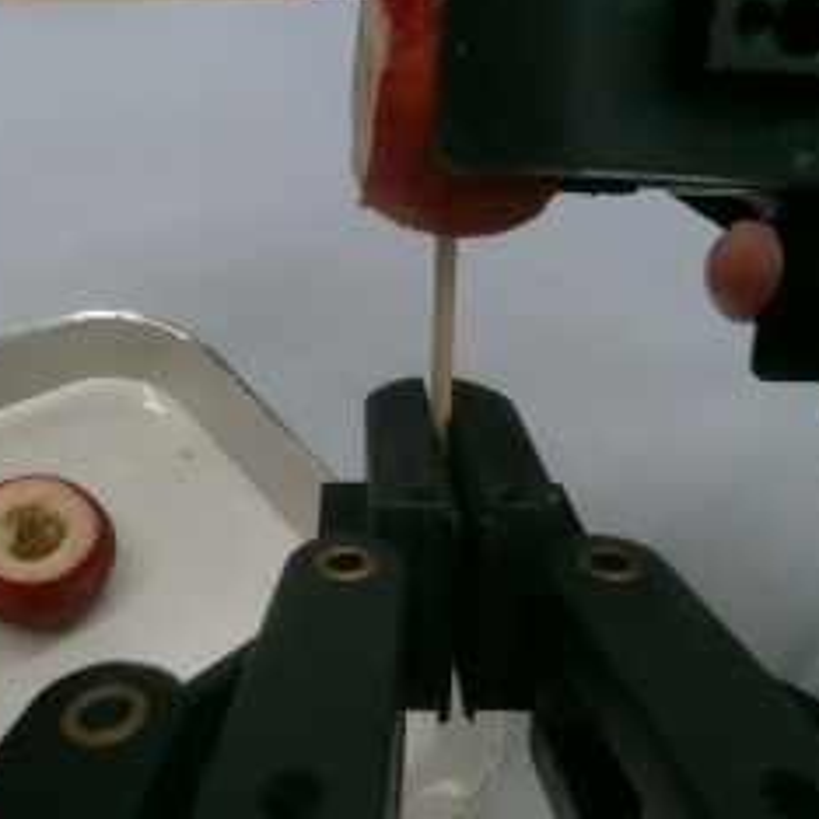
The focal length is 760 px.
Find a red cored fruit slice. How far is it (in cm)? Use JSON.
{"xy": [36, 533], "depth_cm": 15.9}
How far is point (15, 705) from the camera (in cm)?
14.7
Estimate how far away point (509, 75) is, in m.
0.066
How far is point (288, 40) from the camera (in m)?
0.420
